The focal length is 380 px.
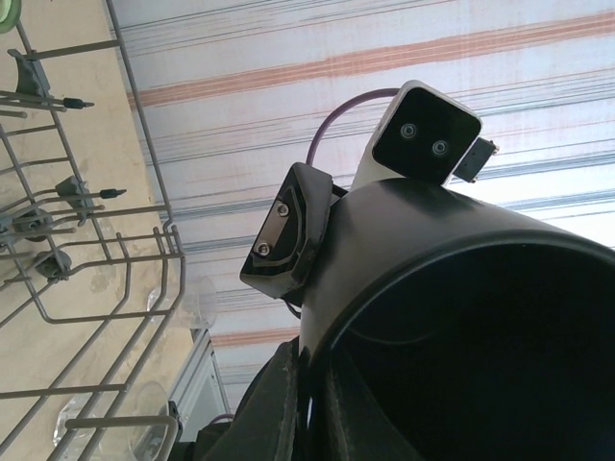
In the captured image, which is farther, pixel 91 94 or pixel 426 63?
pixel 426 63

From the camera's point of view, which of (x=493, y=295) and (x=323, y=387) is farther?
(x=493, y=295)

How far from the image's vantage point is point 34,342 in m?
0.38

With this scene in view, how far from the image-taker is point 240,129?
0.69 meters

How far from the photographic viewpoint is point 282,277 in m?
0.15

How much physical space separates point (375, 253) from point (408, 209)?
2.4cm

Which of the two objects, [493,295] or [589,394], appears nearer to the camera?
[589,394]

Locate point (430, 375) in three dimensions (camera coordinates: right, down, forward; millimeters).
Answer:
(51, 59, 149)

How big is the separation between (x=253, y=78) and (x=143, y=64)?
196 mm

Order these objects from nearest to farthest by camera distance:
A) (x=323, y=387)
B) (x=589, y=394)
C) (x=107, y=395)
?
1. (x=323, y=387)
2. (x=589, y=394)
3. (x=107, y=395)

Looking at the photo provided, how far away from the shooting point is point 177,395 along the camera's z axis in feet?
2.14

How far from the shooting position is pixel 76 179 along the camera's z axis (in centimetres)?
35.9

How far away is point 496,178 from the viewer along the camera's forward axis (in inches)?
27.57

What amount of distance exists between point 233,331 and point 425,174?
721 millimetres

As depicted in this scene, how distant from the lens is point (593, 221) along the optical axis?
71.9cm

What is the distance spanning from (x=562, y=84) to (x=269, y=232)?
2.341 feet

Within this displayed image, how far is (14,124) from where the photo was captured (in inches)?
15.09

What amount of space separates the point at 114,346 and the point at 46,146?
0.27m

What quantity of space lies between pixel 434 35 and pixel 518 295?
0.62 m

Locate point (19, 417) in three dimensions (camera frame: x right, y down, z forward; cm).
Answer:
(-26.7, 17.8, 34.9)

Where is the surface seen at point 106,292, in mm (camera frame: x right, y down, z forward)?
(-264, 86, 498)

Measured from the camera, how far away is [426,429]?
5.05 inches

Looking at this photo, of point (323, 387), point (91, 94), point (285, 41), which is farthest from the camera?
point (285, 41)
